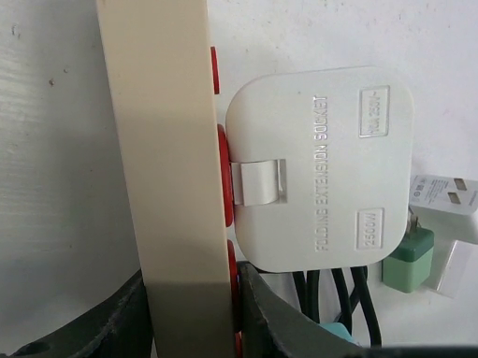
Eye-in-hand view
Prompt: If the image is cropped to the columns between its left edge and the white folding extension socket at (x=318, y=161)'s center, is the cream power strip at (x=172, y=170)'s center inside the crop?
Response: yes

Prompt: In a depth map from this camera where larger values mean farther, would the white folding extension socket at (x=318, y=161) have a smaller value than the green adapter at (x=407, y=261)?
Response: yes

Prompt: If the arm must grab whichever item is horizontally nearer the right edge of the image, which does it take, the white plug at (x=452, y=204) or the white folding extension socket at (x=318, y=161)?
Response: the white plug

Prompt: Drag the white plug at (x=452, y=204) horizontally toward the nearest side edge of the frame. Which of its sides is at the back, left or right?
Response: left

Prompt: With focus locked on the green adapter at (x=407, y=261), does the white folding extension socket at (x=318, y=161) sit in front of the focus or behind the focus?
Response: in front of the focus

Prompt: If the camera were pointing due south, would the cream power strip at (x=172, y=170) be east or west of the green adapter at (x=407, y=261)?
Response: east

